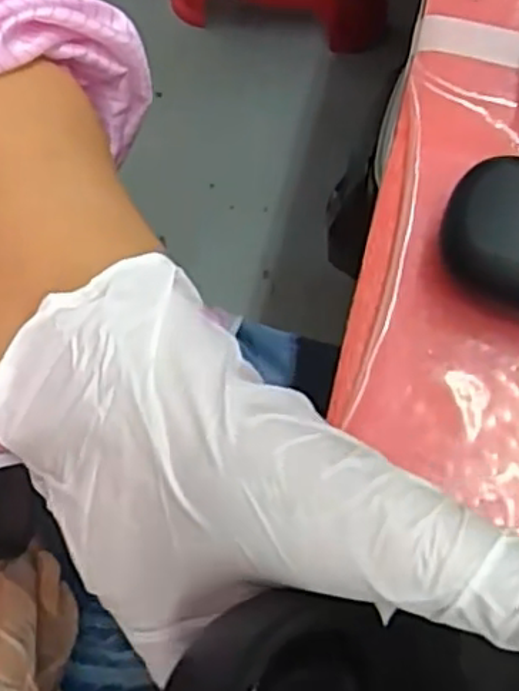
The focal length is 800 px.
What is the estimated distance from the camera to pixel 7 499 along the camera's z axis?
231 millimetres

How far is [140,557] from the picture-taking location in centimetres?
18.0

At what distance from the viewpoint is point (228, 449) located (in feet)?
0.538

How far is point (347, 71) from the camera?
1255 mm

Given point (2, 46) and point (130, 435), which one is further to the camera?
point (2, 46)

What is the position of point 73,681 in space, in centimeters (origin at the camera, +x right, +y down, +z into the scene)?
(-6.6, 12.0, 30.2)

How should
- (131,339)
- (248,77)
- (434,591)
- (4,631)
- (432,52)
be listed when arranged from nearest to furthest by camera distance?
(434,591)
(131,339)
(4,631)
(432,52)
(248,77)

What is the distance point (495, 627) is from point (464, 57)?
0.256 m

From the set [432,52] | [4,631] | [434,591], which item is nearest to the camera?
[434,591]

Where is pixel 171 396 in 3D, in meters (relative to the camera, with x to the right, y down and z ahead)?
(-0.019, 0.011, 0.175)

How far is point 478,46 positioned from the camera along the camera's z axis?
33.3 centimetres

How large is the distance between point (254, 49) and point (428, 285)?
1.131 metres

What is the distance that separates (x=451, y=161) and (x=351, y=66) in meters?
1.015

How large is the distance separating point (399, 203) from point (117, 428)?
6.93 inches

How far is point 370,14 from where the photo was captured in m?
1.188

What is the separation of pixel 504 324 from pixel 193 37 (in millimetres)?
1209

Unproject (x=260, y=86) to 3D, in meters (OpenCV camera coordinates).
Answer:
(0.002, -0.442, 1.339)

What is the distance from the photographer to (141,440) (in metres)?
0.174

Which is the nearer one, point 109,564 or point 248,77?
point 109,564

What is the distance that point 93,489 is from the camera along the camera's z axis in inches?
7.14

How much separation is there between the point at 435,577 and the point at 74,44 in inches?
8.09

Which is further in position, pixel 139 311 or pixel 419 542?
pixel 139 311

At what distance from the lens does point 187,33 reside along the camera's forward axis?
135.6 centimetres
